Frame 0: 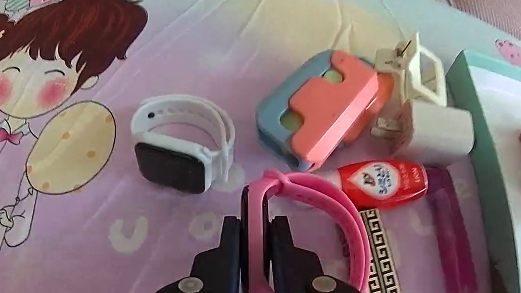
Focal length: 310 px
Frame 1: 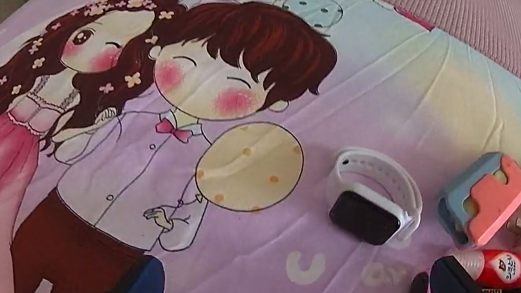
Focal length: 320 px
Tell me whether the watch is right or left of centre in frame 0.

left

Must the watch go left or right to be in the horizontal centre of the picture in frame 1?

left

